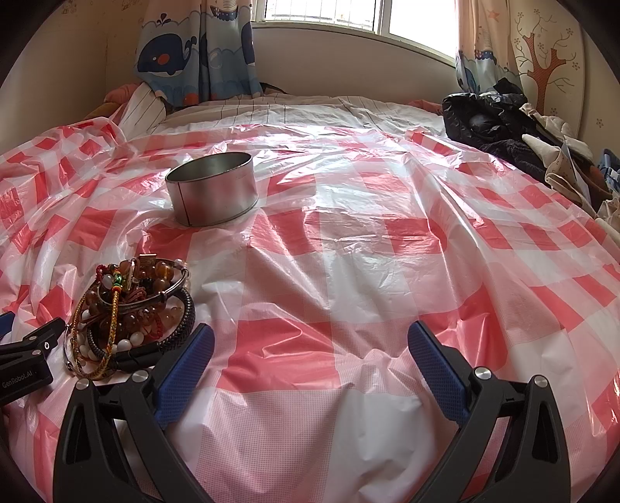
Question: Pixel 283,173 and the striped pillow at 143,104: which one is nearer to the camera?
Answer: It's pixel 283,173.

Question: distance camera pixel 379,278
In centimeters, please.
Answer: Estimated at 15.9 cm.

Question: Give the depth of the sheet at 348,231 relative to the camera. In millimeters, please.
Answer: It's roughly 193 mm from the lens.

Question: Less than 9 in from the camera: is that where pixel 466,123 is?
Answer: No.

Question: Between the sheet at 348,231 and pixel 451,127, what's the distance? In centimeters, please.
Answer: Looks like 70.6 cm.

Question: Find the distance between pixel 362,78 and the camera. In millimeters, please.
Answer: Roughly 865 mm from the viewpoint.

